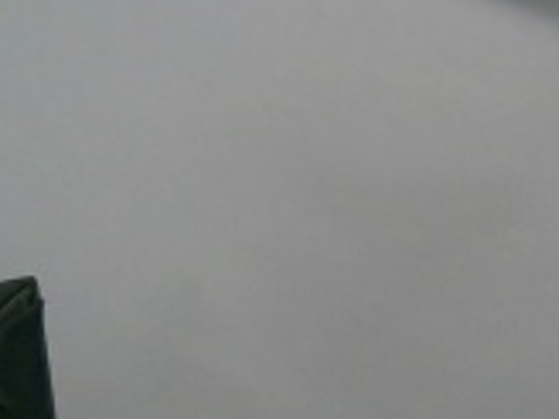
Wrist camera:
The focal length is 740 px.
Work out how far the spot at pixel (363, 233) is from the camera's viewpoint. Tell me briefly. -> 18.9 centimetres from the camera.
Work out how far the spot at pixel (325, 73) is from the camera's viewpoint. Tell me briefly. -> 23.0 centimetres from the camera.
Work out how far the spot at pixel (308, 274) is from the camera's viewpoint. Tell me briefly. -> 18.2 centimetres from the camera.
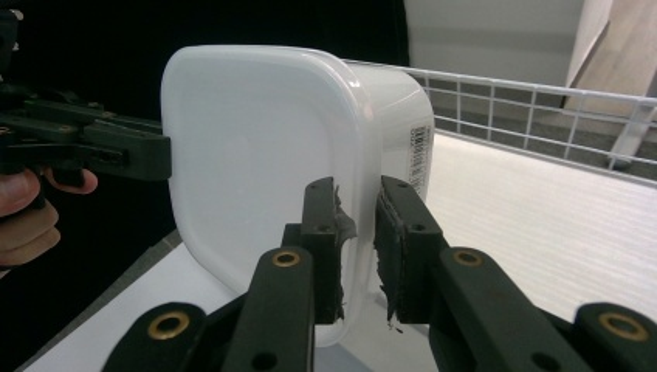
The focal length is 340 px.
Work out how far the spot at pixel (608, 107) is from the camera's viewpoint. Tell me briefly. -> 147.3 centimetres from the camera.
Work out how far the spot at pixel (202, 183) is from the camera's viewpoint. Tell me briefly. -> 19.2 centimetres from the camera.
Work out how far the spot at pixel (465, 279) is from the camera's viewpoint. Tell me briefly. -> 6.1 centimetres from the camera.
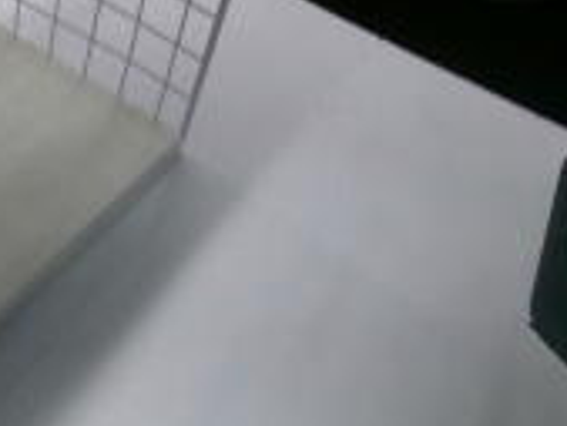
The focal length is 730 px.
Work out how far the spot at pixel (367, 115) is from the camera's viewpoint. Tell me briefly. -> 49.3 centimetres from the camera.
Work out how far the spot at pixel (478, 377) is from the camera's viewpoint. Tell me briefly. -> 36.9 centimetres from the camera.
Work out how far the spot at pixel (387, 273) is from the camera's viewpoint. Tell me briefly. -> 39.7 centimetres from the camera.
